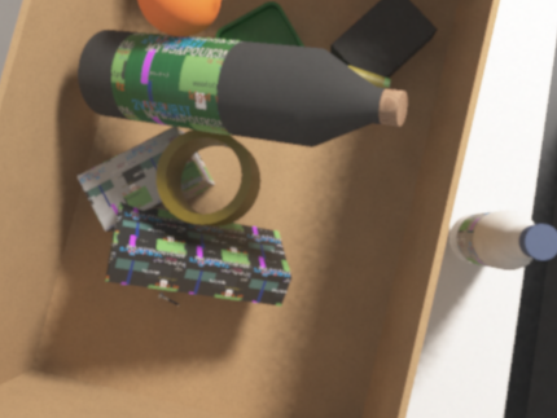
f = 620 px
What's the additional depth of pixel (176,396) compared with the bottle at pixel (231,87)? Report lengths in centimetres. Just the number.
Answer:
20.7
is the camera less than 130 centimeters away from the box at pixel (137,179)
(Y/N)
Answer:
Y
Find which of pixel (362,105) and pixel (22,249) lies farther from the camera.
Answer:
pixel (22,249)
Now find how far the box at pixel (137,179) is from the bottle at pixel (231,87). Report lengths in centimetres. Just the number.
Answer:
19.1
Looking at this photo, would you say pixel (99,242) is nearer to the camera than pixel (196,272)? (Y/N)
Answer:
N
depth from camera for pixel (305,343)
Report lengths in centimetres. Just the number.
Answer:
73.9
